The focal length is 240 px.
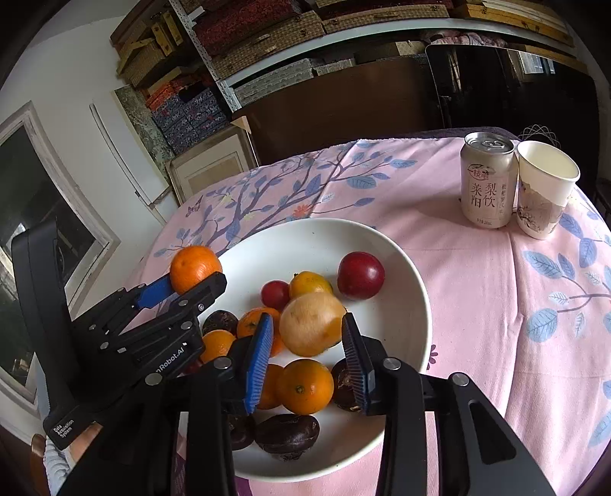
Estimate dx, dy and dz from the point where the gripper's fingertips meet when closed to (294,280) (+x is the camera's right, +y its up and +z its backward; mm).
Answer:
(-12, 19, -68)

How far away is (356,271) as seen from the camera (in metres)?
0.18

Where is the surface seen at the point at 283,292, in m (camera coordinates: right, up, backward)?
(-0.021, -0.029, -0.212)

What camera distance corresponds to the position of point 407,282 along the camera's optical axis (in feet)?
0.56

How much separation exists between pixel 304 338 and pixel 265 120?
1.11m

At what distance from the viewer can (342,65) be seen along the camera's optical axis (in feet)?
2.43

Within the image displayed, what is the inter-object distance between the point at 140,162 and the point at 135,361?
1.52m

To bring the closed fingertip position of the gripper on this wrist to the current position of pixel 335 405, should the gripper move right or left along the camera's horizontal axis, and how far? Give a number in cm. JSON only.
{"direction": "right", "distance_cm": 1.9}

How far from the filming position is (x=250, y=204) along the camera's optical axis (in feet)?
1.39

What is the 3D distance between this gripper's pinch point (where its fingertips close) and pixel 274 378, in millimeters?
54

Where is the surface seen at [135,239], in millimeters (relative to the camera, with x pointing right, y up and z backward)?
(-1007, 122, -1110)

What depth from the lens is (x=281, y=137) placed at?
3.281 feet

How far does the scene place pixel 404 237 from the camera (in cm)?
23.6

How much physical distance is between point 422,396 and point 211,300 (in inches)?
5.65

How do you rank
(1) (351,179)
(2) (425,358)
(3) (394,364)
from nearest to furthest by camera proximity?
(3) (394,364)
(2) (425,358)
(1) (351,179)

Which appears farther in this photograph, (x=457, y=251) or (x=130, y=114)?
(x=130, y=114)

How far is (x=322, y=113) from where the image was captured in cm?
87.7

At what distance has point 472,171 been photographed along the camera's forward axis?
0.558 feet

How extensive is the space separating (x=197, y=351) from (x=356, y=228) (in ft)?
0.58

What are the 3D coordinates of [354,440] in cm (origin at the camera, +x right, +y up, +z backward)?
(2.9, -11.0, -11.1)

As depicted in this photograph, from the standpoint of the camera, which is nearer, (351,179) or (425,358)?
(425,358)

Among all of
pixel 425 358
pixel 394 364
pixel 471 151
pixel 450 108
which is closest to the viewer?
pixel 394 364

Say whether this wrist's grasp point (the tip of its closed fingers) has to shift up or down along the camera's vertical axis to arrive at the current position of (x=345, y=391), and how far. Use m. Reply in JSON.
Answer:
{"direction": "down", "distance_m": 0.047}

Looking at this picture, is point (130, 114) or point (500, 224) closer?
point (500, 224)

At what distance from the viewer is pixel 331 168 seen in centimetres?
38.0

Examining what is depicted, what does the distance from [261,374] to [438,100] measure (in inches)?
39.37

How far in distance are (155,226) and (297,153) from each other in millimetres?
968
